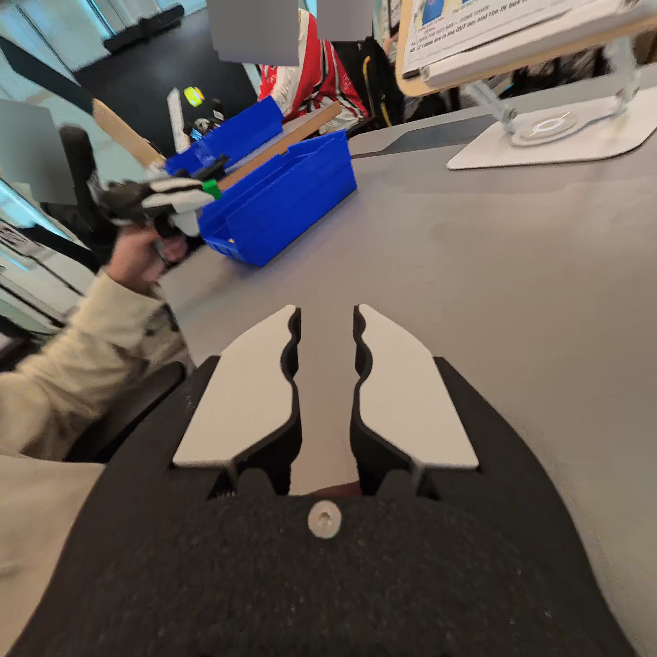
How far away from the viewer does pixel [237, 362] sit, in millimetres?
The camera is 91 millimetres from pixel [237, 362].
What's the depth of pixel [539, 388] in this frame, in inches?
Close to 7.0 inches.
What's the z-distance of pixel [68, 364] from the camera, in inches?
Close to 16.2 inches.
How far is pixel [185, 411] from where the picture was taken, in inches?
The depth is 2.9 inches.
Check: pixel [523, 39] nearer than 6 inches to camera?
no
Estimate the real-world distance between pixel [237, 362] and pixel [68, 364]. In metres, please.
Just about 0.482 metres.
